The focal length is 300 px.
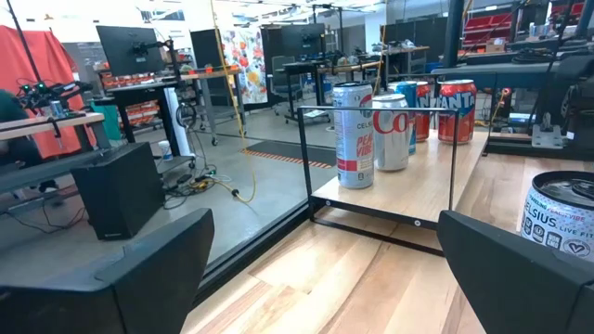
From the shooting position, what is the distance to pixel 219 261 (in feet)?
1.226

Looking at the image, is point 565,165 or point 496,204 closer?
point 496,204

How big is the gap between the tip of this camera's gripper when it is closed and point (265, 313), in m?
0.239

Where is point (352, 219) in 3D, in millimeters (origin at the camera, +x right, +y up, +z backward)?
(80, -75, -459)

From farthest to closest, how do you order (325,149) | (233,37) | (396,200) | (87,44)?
(233,37), (87,44), (325,149), (396,200)

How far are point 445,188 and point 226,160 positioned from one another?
316.1cm

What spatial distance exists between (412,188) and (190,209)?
2.220 meters

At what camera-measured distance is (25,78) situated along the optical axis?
7.618 ft

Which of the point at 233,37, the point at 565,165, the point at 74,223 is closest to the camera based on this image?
the point at 565,165

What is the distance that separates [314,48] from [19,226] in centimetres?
385.5

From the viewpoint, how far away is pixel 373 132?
0.437 metres

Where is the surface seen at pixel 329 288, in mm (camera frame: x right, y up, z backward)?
(34, -131, -332)

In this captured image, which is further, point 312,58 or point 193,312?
point 312,58

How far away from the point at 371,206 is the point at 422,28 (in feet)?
14.493

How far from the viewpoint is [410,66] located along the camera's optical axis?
4.204 metres

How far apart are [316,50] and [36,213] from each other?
12.289 feet

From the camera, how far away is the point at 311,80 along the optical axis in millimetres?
5305

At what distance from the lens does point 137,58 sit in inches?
83.02

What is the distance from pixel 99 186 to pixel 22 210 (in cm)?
111.1

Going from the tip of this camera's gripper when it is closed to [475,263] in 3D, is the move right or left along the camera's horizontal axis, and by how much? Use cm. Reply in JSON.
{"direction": "right", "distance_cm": 4.2}

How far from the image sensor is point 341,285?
33.3cm

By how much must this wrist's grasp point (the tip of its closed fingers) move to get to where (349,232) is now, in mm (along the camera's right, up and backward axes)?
(61, -70, -320)

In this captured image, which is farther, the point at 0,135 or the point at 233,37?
the point at 233,37

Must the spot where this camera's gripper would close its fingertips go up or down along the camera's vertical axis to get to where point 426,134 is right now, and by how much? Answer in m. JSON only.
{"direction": "up", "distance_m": 0.094}

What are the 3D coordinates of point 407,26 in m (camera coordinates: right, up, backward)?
(1.471, 1.954, -4.054)

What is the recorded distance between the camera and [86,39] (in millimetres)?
3538

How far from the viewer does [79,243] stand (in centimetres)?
203.9
